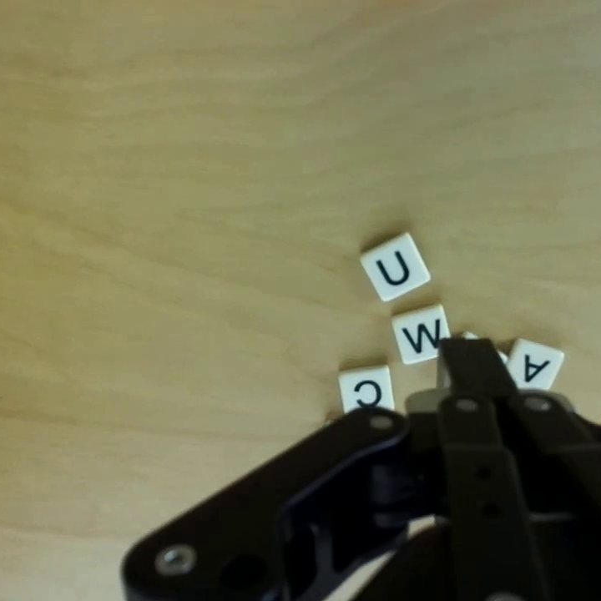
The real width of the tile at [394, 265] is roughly 18 millimeters.
